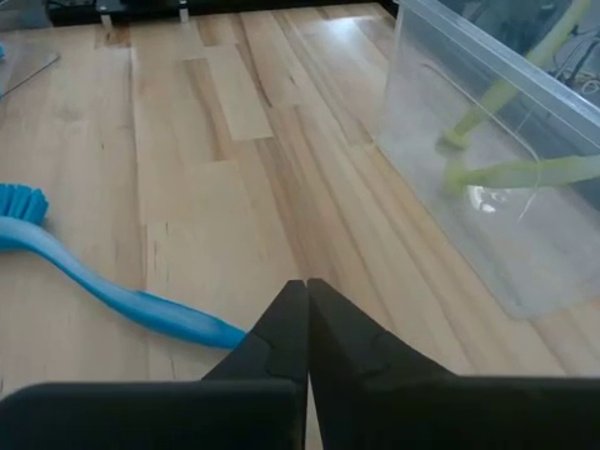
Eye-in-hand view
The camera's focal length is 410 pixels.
Find the depth of the spot at pixel 69,138.
A) 739 millimeters
B) 196 millimeters
C) 381 millimeters
D) 1434 millimeters
C)
Work out how far the spot at pixel 494,101 is from the spot at pixel 548,165.
A) 83 millimeters
B) 30 millimeters
C) 50 millimeters
D) 137 millimeters
C)
Pick the farther one: the spot at pixel 595,68 or the spot at pixel 384,343.
A) the spot at pixel 384,343
B) the spot at pixel 595,68
B)
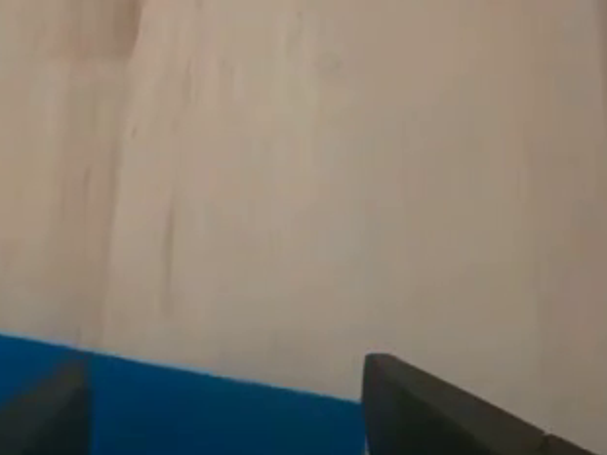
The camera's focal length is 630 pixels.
Find the depth of the spot at pixel 397,43.
A) 164 millimeters
B) 320 millimeters
A)
Work out how far the spot at pixel 578,379 is from the spot at pixel 340,313.
A) 24 millimeters
B) 11 millimeters
C) 49 millimeters
C)
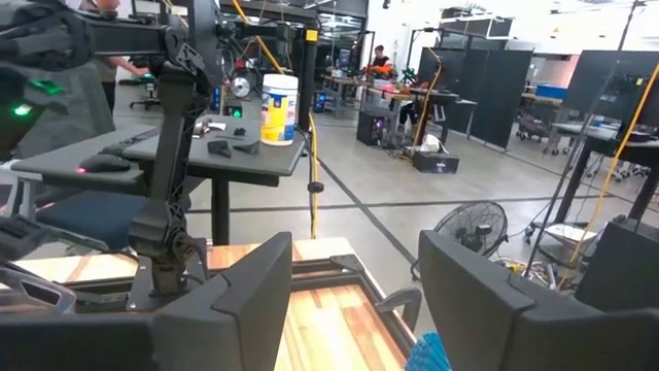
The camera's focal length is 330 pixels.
Find the depth of the spot at pixel 437,75.
A) 4413 millimeters
B) 7429 millimeters
C) 2622 millimeters
A)
Work out how far the spot at pixel 407,277 is from the spot at pixel 548,114.
A) 3321 millimeters
B) 9863 millimeters
C) 6862 millimeters
D) 4774 millimeters
D)
